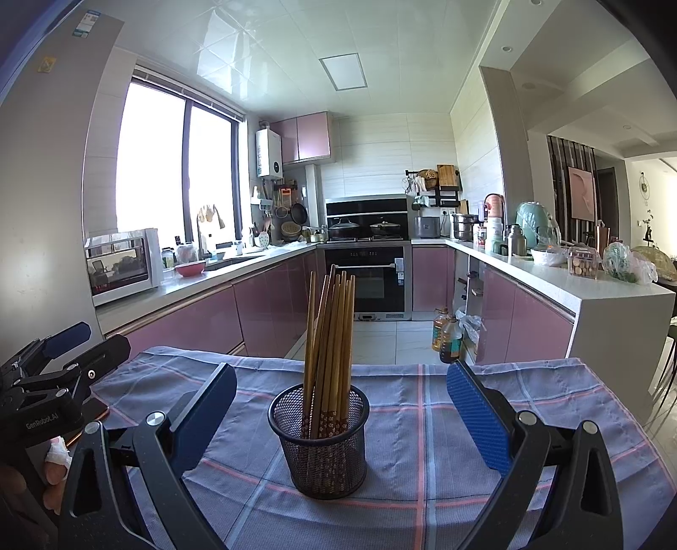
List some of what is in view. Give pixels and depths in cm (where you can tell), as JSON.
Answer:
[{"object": "blue checked cloth", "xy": [423, 444], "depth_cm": 25.0}, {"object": "black mesh holder", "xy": [324, 440]}]

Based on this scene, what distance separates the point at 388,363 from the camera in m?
1.768

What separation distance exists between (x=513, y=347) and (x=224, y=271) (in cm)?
130.9

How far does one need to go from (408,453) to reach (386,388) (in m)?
0.124

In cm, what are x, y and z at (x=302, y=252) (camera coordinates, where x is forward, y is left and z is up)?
(211.2, 30.4, 33.6)

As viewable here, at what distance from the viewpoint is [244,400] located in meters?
0.354

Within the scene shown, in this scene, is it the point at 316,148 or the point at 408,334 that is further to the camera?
the point at 316,148

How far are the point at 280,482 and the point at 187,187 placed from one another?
1.984 meters

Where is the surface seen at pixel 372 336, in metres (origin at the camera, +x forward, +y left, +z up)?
(2.210, -0.287, -0.373)

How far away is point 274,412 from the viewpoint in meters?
0.209

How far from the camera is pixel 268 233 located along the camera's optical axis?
2457 mm

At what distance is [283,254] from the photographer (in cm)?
173.3

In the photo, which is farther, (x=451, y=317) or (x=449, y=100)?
(x=449, y=100)

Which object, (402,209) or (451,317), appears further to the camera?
(402,209)

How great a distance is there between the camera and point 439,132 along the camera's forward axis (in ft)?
7.832

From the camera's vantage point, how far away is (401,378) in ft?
1.234

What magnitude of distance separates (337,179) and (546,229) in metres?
2.250

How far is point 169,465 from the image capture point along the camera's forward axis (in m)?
0.045
